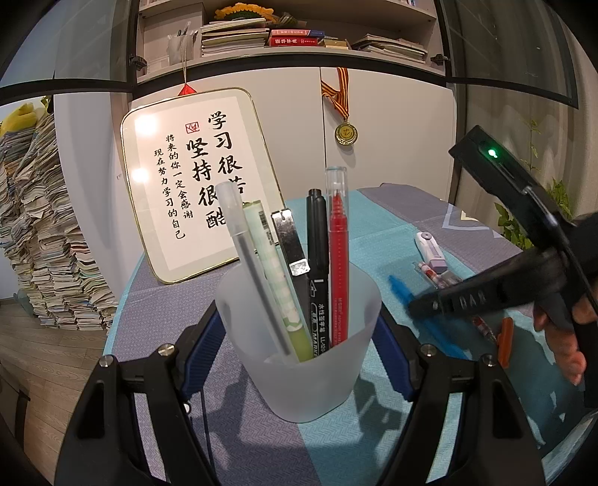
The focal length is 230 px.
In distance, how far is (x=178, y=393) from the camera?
2.18 inches

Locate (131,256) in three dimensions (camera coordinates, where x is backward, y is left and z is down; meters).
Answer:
(-0.531, 0.487, 0.035)

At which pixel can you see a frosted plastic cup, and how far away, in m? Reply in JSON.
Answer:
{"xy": [302, 389], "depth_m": 0.087}

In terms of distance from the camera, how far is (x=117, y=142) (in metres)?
0.384

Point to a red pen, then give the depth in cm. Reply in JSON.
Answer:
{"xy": [338, 262], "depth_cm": 10.4}

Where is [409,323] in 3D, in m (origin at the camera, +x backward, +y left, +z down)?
(-0.181, -0.098, 0.071)

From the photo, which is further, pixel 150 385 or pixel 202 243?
pixel 202 243

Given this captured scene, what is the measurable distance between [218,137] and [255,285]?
0.234 m

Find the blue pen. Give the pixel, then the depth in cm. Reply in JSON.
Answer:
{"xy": [402, 290], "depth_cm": 21.8}

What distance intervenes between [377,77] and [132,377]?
0.748m

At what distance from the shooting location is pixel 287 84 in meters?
0.476

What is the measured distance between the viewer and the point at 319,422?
117 millimetres

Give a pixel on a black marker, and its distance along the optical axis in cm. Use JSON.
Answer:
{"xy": [318, 269], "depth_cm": 11.3}

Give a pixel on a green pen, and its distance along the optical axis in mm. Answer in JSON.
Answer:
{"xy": [277, 277], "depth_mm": 114}

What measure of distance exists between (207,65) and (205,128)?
14.25 inches

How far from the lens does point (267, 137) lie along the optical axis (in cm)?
53.7

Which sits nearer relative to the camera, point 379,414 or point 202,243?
point 379,414

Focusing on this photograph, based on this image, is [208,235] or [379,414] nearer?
[379,414]

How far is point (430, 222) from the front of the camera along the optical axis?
333mm

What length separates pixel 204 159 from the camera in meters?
0.257

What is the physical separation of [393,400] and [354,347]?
8.7cm

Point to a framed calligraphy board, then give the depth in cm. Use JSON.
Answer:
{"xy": [198, 180], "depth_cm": 25.5}

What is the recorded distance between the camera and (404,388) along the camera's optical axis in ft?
0.206
